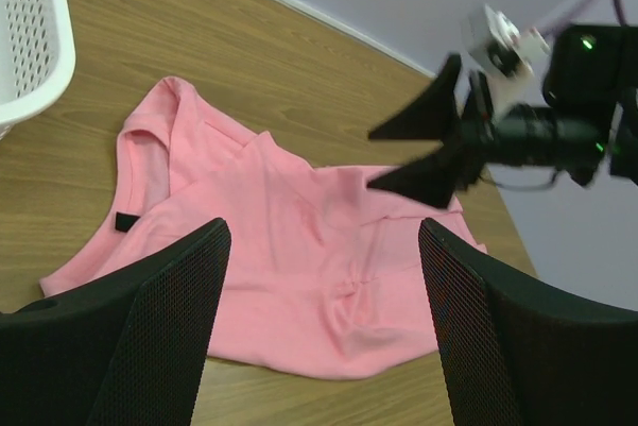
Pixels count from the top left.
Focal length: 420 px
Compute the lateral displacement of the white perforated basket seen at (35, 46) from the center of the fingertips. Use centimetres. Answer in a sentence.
Centering the tool tip on the white perforated basket seen at (35, 46) calls for a sideways translation of 21.0 centimetres to the left.

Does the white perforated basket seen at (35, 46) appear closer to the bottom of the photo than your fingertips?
No.

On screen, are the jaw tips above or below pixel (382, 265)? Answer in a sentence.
The jaw tips appear above pixel (382, 265) in the camera image.

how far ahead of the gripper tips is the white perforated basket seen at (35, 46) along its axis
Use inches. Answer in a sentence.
Ignoring sideways offset, the white perforated basket seen at (35, 46) is ahead of the fingertips along the tool axis by 6.9 inches.

